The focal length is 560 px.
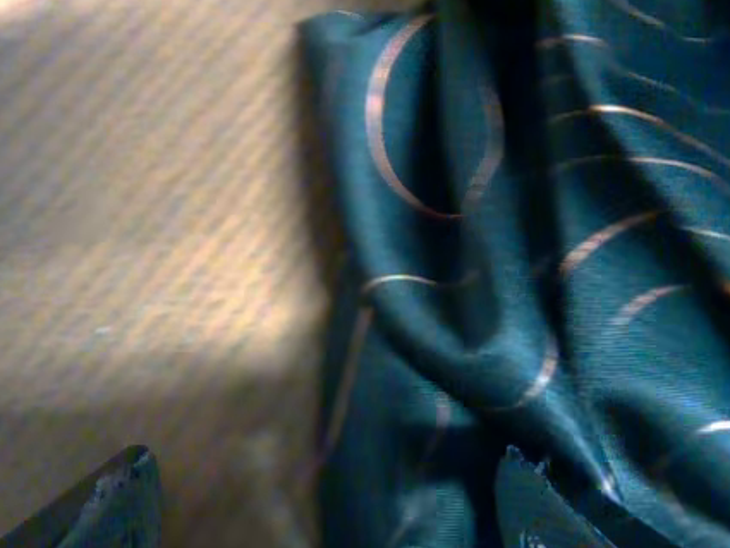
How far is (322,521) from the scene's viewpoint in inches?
4.09

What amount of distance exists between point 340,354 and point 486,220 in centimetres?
3.7

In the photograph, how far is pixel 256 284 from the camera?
0.378 ft

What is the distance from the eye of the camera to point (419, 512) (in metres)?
0.096

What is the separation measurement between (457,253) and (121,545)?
0.072 metres

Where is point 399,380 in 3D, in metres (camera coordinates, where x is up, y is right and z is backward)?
(-0.019, 0.006, -0.098)

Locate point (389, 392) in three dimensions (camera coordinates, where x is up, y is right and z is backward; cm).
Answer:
(-2.1, 0.4, -9.9)

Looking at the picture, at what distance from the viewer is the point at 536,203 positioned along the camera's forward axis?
0.325 ft

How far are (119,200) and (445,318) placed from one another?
0.230 ft

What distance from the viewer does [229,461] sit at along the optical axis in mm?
103

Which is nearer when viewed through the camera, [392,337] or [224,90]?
[392,337]

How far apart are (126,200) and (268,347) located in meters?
0.043

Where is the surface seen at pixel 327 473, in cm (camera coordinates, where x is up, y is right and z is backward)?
(-3.8, -0.7, -10.4)

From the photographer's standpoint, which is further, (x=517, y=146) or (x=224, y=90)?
(x=224, y=90)

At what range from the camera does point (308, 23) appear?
13.6 cm

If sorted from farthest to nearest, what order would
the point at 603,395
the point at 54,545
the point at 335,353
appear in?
the point at 335,353
the point at 603,395
the point at 54,545

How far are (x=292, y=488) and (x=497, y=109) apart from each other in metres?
0.082

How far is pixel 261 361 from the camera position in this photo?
0.111 m

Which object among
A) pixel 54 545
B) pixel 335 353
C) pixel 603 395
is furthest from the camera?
pixel 335 353

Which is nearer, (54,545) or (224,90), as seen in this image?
(54,545)

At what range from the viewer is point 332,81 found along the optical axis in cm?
11.1

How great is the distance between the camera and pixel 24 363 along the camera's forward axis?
98 millimetres

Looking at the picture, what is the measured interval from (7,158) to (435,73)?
8.8cm
